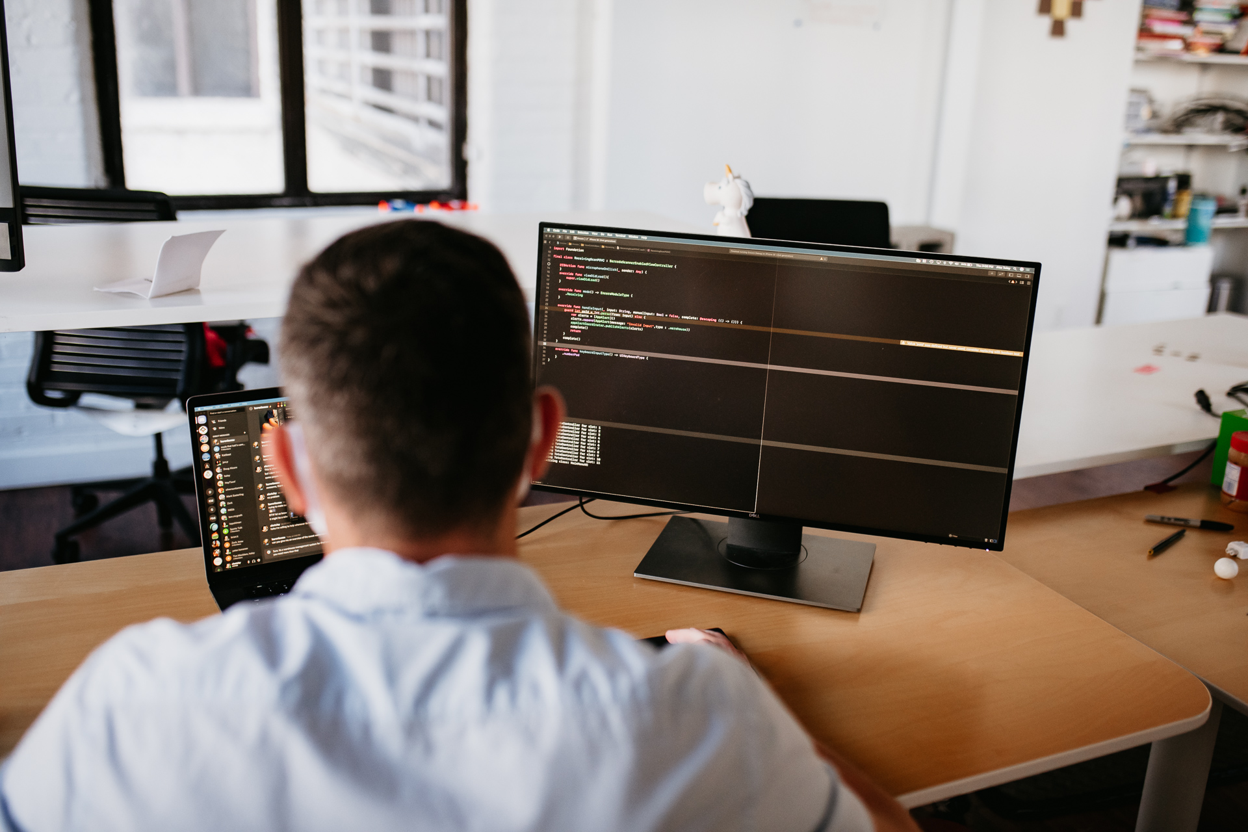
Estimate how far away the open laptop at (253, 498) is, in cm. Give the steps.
Edge pixels: (239, 390), (270, 596)
True size ≈ 26.0 cm
Size in the image = √((270 - 239)² + (596 - 390)²) = 208 px
Focal length ≈ 1010 px
Depth = focal length × true size / size in the image = 1010 × 26.0 / 208 = 126.2 cm
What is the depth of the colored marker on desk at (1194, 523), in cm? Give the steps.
Edge pixels: (1144, 518), (1233, 527)
True size ≈ 14.7 cm
Size in the image = √((1233 - 1144)² + (527 - 518)²) = 89 px
Depth = focal length × true size / size in the image = 1010 × 14.7 / 89 = 166.8 cm
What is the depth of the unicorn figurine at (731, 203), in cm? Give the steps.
Edge pixels: (725, 167), (750, 236)
True size ≈ 12.5 cm
Size in the image = √((750 - 725)² + (236 - 167)²) = 73 px
Depth = focal length × true size / size in the image = 1010 × 12.5 / 73 = 172.9 cm
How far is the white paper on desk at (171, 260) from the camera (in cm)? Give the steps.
Edge pixels: (95, 288), (223, 231)
True size ≈ 23.6 cm
Size in the image = √((223 - 95)² + (288 - 231)²) = 140 px
Depth = focal length × true size / size in the image = 1010 × 23.6 / 140 = 170.3 cm
